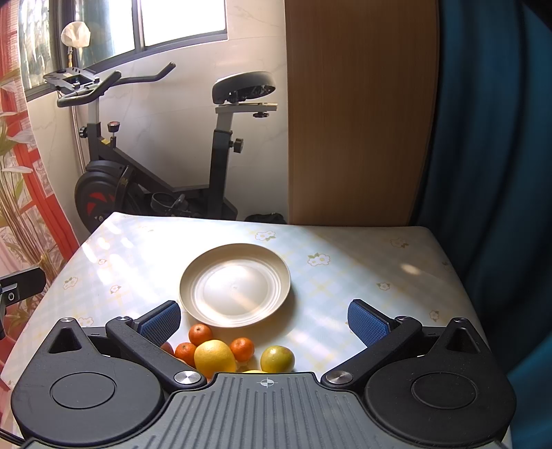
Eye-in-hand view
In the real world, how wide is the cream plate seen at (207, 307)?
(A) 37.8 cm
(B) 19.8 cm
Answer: B
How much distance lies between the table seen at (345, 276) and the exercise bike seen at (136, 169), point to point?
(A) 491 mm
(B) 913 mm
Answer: B
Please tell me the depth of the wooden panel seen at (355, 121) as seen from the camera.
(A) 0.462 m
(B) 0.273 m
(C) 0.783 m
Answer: A
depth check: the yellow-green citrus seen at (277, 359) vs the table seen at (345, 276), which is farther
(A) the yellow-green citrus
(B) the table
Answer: B
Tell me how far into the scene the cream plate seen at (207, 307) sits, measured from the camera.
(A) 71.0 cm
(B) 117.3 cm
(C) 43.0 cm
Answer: C
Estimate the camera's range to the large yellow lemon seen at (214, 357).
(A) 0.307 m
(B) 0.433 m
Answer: A
